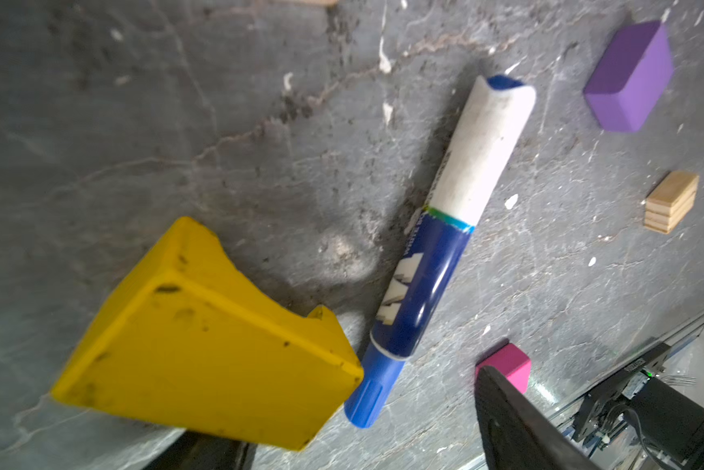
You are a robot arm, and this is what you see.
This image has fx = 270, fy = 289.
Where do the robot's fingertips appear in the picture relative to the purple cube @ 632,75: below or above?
Below
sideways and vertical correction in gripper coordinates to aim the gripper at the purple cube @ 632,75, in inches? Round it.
Right: 4 inches; up: 4 inches
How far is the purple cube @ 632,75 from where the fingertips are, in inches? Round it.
6 inches
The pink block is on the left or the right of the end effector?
Right
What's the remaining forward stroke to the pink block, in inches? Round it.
2 inches
